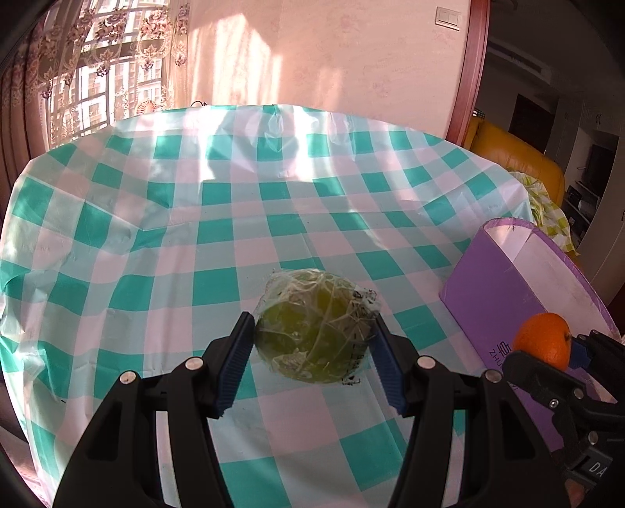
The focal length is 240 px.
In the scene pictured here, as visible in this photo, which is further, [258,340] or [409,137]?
[409,137]

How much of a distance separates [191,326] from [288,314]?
0.177 meters

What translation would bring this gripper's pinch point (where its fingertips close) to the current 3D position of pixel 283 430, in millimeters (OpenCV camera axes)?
(-23, 109, 31)

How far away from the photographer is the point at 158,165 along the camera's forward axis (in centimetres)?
38.0

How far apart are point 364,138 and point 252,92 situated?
641mm

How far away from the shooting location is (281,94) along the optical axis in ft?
2.927

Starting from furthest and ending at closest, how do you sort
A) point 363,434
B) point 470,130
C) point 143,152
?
point 470,130 > point 143,152 > point 363,434

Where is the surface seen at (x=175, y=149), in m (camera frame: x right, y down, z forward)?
(-0.275, -0.218, 0.397)

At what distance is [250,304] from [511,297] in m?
0.284

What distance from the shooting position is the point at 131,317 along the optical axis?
0.212 metres

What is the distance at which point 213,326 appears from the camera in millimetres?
229

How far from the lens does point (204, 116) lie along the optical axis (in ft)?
1.325

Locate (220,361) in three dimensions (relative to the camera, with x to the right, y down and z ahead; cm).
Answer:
(-3.3, 3.8, 7.7)

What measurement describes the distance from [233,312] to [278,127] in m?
0.402

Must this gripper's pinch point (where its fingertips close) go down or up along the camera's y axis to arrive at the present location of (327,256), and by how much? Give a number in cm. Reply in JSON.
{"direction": "up", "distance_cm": 3.6}

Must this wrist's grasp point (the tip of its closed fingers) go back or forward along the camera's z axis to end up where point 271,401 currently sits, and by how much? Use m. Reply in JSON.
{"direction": "forward", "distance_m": 0.050}

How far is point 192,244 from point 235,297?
0.121 meters

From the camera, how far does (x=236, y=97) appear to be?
77.8cm

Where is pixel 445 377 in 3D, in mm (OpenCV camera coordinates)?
(45, 41, 65)

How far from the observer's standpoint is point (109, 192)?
26.7 cm

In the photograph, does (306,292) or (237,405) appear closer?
(306,292)

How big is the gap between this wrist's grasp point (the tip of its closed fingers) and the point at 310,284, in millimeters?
33

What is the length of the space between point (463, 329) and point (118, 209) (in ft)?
1.705

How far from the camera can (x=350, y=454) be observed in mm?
149

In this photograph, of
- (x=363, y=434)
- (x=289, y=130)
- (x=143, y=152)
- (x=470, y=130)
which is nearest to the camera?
(x=363, y=434)

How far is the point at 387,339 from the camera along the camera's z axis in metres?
0.090
